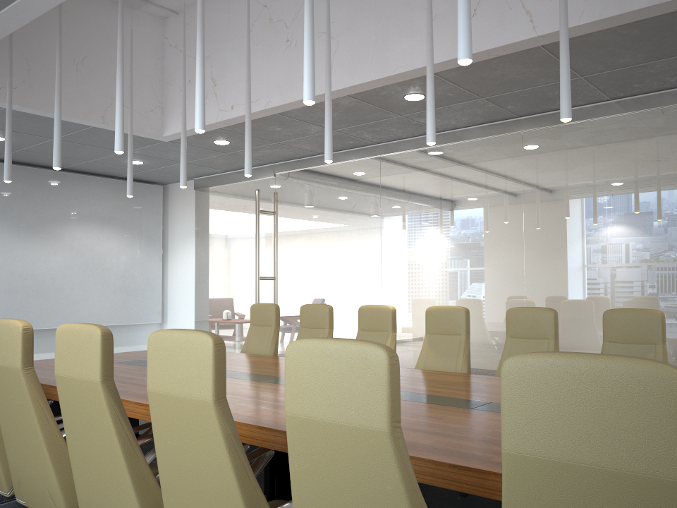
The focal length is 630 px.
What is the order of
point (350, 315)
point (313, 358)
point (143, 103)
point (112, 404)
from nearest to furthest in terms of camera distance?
point (313, 358) < point (112, 404) < point (143, 103) < point (350, 315)

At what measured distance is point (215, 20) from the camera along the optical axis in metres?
7.32

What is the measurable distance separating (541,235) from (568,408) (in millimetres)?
5729

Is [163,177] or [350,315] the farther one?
[163,177]

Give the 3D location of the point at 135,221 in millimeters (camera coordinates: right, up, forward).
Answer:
(-3543, 571, 10934)

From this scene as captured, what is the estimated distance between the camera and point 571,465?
1.48m

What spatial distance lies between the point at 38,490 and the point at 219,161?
6.56 meters

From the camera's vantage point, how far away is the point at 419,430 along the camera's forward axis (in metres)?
2.95

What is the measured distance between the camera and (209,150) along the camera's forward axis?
876cm

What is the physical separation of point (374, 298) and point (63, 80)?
4550 millimetres

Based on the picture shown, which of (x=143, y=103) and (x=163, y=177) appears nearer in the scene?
(x=143, y=103)

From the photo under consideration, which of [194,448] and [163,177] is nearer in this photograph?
[194,448]

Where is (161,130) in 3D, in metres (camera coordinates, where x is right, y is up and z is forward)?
(-2.23, 1.56, 7.90)

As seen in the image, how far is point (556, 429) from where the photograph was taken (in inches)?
59.4

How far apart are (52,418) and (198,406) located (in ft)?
4.97

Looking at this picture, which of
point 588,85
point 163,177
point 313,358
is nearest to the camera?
point 313,358

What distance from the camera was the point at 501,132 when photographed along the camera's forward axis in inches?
286

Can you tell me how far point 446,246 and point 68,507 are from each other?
532 centimetres

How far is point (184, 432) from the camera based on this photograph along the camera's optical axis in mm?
2504

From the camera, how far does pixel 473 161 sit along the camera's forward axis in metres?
7.51

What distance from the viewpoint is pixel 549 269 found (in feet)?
22.5

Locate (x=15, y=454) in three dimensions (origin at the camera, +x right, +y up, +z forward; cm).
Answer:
(-190, -117, 368)

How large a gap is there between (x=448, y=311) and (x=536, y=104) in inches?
101
